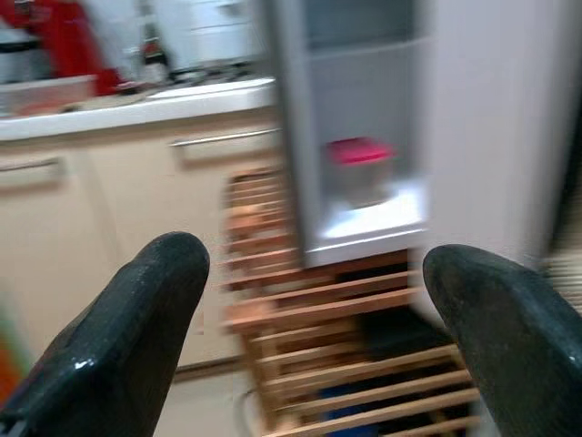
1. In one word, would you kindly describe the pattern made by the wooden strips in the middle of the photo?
Slatted
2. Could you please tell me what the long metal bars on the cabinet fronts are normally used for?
Pulling them open
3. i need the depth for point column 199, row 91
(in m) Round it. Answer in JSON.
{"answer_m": 0.76}
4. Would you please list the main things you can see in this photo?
There are two dark gripper fingers, an open fridge-like compartment holding a pink-lidded container, a slatted wooden rack, and cream cabinets under a white countertop with a red object on it.
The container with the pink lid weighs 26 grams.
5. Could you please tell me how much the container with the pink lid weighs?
The container with the pink lid weighs 26 grams.
